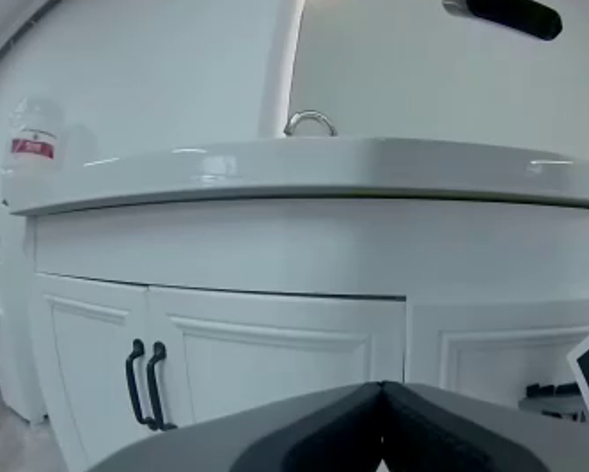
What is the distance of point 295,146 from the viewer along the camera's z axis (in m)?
0.240

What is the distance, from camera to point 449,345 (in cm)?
19.5

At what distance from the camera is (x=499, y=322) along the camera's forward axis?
18.2 cm

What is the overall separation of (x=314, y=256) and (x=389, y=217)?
0.077 m

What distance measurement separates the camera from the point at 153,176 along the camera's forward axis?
0.934ft

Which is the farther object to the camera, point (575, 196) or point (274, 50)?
point (274, 50)

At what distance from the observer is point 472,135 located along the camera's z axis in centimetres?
75.0

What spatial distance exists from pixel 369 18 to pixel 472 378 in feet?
4.119

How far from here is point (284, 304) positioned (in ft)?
0.838

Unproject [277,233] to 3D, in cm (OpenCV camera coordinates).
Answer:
(-1.6, -0.3, 26.2)

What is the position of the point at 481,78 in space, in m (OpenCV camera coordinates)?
(0.635, -0.604, 0.746)

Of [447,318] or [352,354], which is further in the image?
[352,354]

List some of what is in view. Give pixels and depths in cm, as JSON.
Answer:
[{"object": "sink cabinet", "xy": [258, 295], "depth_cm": 26.5}, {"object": "tap", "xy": [297, 121], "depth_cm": 63.6}]

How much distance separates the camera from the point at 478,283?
0.198 metres

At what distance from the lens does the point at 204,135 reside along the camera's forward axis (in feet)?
2.919

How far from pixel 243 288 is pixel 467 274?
21.5 centimetres

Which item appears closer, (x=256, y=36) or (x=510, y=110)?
(x=510, y=110)

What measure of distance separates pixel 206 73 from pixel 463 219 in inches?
40.29
